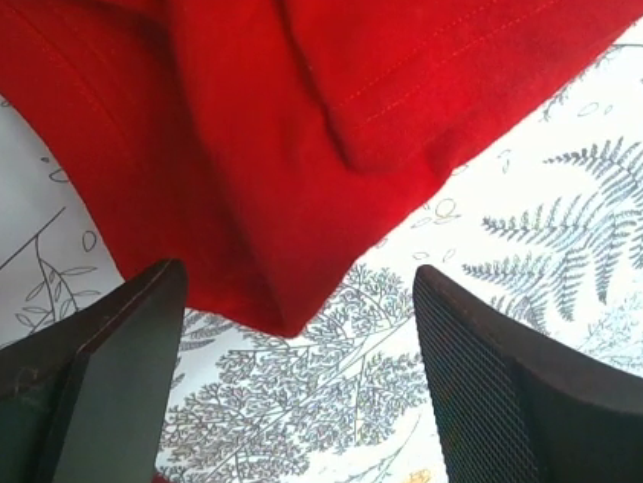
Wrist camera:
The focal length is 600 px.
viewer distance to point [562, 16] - 14 centimeters
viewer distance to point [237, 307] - 16 centimeters
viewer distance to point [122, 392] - 10 centimeters
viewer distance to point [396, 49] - 13 centimeters
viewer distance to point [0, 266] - 15 centimeters
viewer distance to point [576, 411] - 6 centimeters
